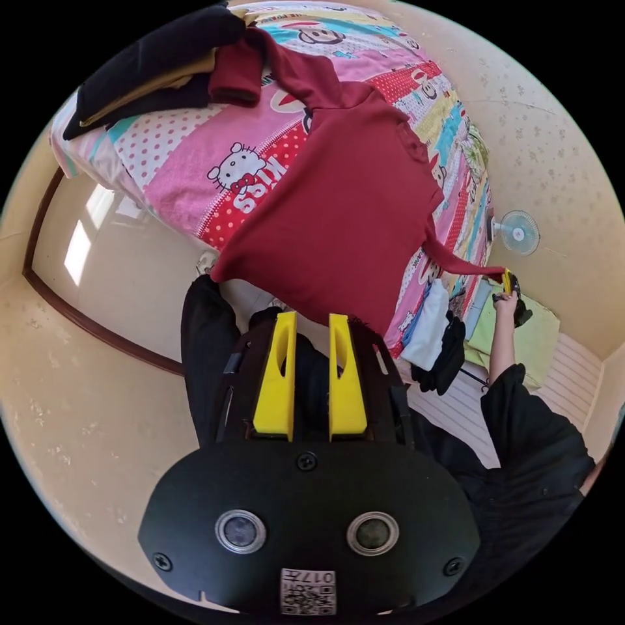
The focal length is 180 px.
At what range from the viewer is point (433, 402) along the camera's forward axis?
235.4 centimetres

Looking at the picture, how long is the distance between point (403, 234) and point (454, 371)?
87.5cm

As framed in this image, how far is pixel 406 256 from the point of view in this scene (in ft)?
1.849

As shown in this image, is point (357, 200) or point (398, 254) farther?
point (398, 254)

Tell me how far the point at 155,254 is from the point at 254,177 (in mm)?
823

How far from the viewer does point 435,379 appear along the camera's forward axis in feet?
2.773

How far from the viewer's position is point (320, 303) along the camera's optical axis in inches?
17.88

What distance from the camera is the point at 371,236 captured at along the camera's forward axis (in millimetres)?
446

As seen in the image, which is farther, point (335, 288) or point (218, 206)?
point (335, 288)

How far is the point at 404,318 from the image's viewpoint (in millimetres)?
691

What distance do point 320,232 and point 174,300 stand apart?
90.9 cm

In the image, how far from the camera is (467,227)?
0.830 metres

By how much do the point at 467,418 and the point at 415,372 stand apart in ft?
7.129

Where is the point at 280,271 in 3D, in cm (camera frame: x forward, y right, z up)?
(37.5, -7.5, 9.7)

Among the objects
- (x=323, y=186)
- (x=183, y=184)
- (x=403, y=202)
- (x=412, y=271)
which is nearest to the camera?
(x=183, y=184)

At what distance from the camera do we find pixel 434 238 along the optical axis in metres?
0.556

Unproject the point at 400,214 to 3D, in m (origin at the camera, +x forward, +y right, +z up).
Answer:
(0.473, 0.257, 0.315)

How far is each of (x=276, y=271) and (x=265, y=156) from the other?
0.775 ft

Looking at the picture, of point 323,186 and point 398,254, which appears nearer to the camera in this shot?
point 323,186

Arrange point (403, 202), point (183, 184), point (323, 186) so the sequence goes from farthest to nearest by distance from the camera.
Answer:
1. point (403, 202)
2. point (323, 186)
3. point (183, 184)

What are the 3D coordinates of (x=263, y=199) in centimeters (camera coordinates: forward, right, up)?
(28.6, -9.6, 21.6)

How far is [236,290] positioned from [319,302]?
70.1 centimetres

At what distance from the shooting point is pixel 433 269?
0.728m
